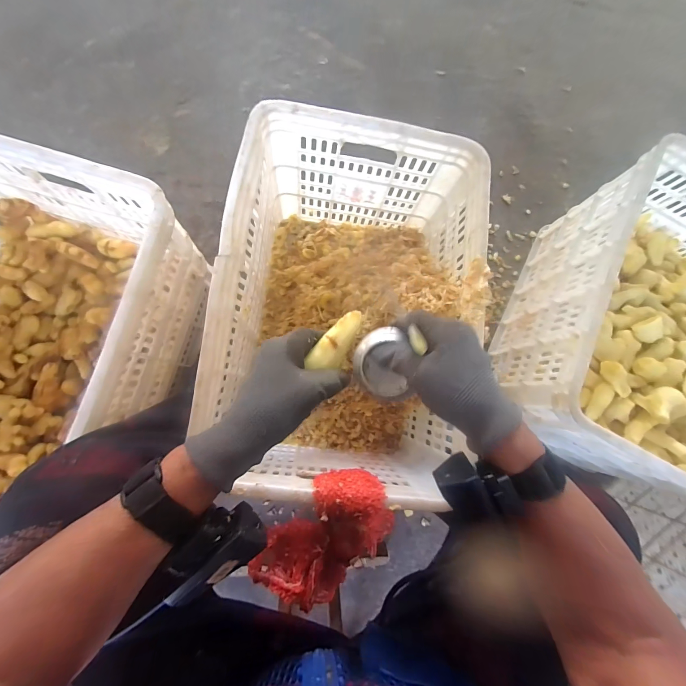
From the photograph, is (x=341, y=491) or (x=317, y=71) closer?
(x=341, y=491)

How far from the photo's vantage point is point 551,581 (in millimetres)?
233

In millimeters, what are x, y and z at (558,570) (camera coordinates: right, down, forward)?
(155, 164, 229)

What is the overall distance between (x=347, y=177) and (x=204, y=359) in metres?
0.408

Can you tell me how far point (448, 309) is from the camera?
47.5 cm

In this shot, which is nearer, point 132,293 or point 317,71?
point 132,293

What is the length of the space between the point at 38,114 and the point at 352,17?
2.579 ft

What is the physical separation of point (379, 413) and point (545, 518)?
406 mm

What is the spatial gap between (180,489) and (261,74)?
956 millimetres

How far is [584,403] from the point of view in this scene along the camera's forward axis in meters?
0.553

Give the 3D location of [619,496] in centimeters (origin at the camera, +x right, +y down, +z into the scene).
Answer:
(59.0, 32.7, 67.9)

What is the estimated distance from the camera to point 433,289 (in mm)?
494

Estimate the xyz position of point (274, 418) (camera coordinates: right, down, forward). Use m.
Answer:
(-0.048, 0.053, 0.226)

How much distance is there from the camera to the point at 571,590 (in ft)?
0.740

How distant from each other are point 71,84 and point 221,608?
106.2 centimetres

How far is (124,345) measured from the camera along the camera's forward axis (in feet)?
1.325

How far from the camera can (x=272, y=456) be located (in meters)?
0.508

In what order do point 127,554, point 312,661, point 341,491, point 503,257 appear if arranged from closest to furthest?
point 127,554
point 312,661
point 341,491
point 503,257

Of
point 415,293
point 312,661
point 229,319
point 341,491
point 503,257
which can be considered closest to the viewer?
point 312,661

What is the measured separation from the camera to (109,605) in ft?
0.650

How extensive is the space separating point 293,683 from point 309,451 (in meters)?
0.390

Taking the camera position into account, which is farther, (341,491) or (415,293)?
(415,293)

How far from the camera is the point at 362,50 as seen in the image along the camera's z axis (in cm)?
81.5
